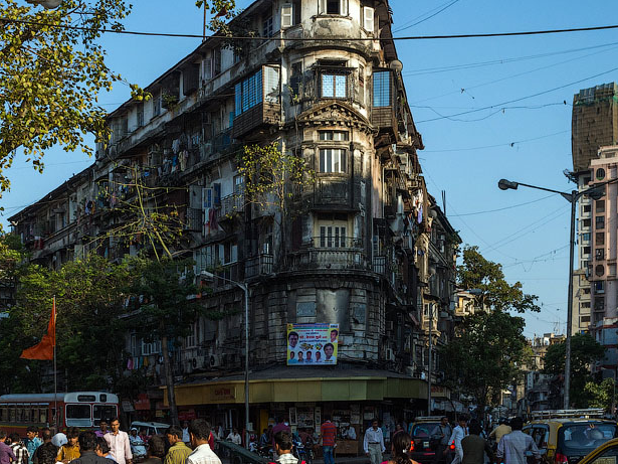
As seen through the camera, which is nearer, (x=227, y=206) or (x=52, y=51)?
(x=52, y=51)

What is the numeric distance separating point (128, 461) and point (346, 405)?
102 ft

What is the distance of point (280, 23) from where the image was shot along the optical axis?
46.3 m

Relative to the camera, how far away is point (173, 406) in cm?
4338

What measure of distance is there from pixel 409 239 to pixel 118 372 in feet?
59.3

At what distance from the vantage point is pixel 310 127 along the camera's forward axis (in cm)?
4497

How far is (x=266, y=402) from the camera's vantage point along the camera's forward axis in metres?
44.3

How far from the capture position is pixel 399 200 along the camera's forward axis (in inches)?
2150

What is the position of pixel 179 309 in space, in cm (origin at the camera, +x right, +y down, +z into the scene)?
(-571, 341, 4390)

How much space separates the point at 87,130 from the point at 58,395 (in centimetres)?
2756

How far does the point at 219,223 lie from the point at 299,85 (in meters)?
8.18

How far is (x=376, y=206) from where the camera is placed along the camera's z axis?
47.5m

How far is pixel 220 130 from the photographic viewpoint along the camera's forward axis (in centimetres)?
5022

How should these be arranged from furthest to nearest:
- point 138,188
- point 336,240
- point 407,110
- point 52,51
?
1. point 407,110
2. point 336,240
3. point 138,188
4. point 52,51

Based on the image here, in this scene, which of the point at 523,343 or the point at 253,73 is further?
the point at 523,343

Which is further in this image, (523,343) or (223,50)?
(523,343)

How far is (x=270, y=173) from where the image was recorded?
4448 centimetres

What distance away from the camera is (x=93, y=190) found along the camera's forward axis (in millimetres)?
63825

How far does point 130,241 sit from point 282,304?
26.3 metres

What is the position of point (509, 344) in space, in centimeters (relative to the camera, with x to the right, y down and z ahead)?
(1277, 716, 6382)

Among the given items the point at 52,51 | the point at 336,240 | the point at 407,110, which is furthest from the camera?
the point at 407,110

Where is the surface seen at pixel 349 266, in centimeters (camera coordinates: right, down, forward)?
(179, 153, 4470)

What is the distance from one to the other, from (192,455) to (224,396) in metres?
37.4
